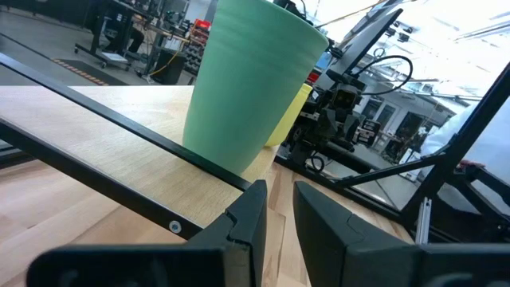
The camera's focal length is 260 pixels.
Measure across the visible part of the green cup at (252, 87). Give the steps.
Real span ≈ 7.2 cm
Opposite edges: (202, 61), (288, 106)
Span in pixels = √((288 − 202)² + (106 − 61)²) = 97 px
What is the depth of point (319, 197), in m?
0.087
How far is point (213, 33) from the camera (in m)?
0.179
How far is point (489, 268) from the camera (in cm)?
3.6
